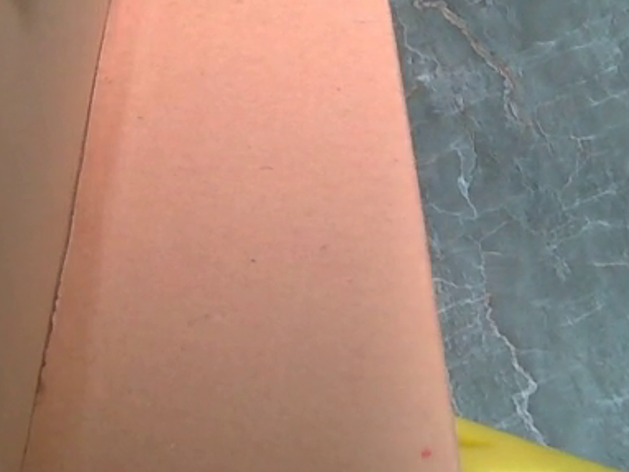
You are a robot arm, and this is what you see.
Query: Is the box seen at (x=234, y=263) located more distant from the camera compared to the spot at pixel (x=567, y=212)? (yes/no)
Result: No
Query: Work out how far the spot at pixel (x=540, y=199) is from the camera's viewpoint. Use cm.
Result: Around 20.0 centimetres
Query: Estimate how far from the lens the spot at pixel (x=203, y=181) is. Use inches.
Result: Around 2.3 inches
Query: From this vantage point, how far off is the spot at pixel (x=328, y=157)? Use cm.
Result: Around 6.1 centimetres
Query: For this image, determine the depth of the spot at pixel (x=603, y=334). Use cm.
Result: Around 18.1 centimetres
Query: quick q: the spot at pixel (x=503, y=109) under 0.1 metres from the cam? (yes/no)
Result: No
